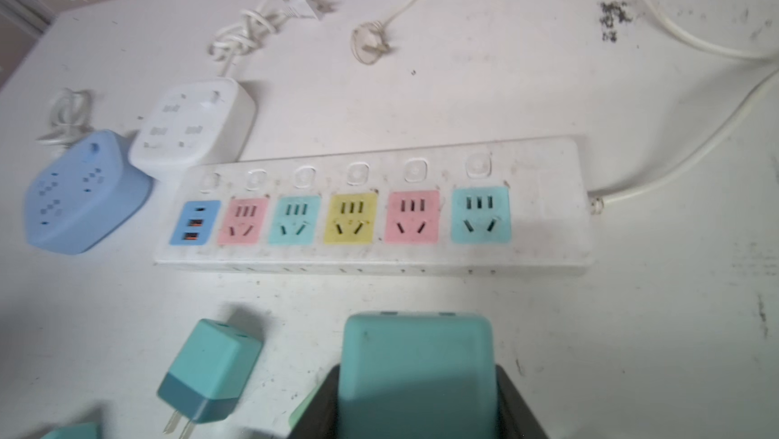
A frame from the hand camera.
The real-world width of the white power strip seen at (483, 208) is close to 79 mm.
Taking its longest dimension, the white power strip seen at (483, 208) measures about 297 mm.
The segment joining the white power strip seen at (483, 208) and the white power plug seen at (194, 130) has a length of 263 mm.
